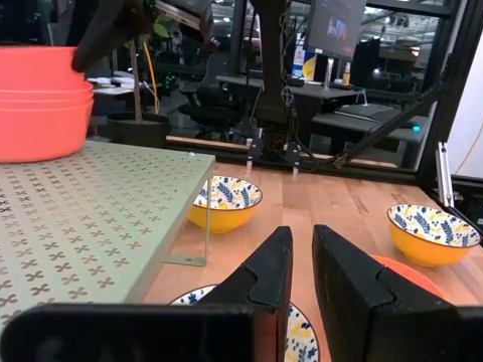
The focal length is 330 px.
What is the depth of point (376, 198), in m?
0.668
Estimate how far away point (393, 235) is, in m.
0.444
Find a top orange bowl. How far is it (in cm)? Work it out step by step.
Pixel: (10, 68)
Edges: (16, 47), (16, 89)
Size in the image = 89 - 47 = 42 px
Physical size ~ 3.1 cm
Depth = focal length * physical size / size in the image = 330 * 3.1 / 42 = 24.4 cm
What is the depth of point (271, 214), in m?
0.543
